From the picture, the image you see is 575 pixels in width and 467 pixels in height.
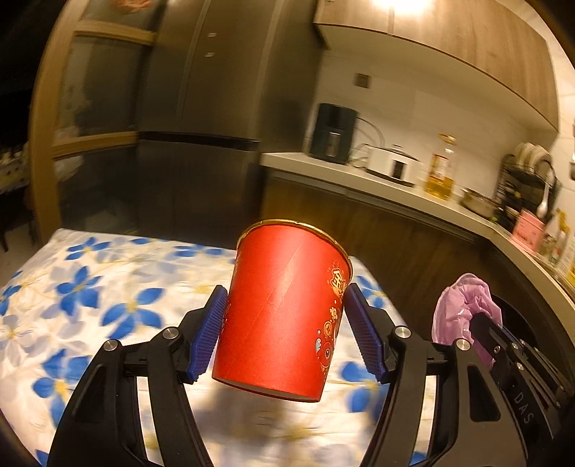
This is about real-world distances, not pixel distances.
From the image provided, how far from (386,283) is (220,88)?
3.333 feet

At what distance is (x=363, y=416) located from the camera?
169 mm

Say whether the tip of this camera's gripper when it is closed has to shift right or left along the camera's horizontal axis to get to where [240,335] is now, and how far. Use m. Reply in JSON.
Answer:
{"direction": "left", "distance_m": 0.019}

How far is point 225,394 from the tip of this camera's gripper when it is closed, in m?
0.146

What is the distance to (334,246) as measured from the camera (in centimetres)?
12.0

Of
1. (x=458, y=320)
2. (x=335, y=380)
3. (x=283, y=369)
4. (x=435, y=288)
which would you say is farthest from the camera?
(x=435, y=288)

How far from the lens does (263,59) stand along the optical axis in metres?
0.581

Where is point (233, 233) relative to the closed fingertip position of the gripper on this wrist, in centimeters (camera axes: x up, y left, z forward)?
(4.2, 20.9, 73.8)

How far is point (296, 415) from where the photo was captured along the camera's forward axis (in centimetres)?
16.7

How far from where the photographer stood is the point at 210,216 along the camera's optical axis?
0.875 metres

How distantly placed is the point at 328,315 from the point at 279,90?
90.8 cm

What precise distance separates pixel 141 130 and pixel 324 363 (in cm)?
124.0

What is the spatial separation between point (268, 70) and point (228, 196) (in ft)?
1.636

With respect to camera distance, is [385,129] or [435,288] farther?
[385,129]

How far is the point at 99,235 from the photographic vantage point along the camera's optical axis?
0.366 meters

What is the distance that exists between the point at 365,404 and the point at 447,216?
74.4cm

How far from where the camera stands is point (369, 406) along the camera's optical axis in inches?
7.18

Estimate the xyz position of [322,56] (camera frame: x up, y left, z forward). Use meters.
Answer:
(1.101, -0.222, 1.027)

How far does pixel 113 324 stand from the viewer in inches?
7.95

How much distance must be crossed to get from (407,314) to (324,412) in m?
0.885

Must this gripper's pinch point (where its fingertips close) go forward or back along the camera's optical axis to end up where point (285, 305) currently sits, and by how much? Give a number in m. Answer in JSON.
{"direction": "back", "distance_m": 0.041}

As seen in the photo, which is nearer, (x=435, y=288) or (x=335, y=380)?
(x=335, y=380)

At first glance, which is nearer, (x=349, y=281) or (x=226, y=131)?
(x=349, y=281)

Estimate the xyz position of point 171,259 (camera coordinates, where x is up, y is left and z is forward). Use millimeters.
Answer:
(-44, 204, 357)

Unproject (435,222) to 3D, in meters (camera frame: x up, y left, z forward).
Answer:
(0.047, -0.563, 0.704)

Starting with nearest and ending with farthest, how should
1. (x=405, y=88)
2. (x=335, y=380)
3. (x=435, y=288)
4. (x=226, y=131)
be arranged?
(x=335, y=380) < (x=226, y=131) < (x=435, y=288) < (x=405, y=88)

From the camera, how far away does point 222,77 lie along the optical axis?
64.1 cm
